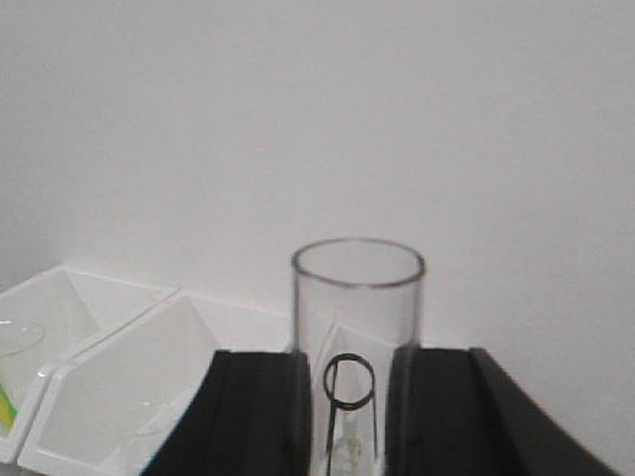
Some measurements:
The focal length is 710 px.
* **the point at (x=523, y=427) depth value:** 9.0 cm.
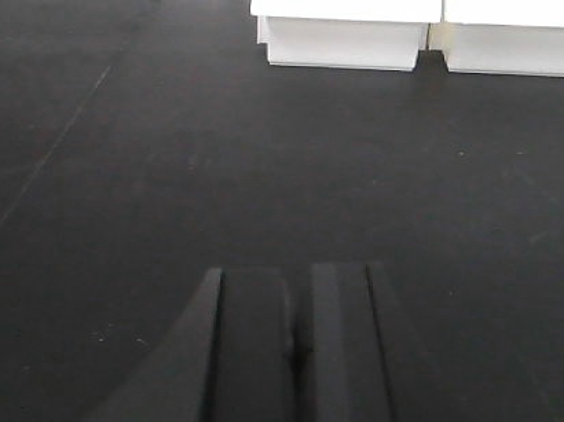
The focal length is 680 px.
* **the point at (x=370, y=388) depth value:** 8.4 cm.
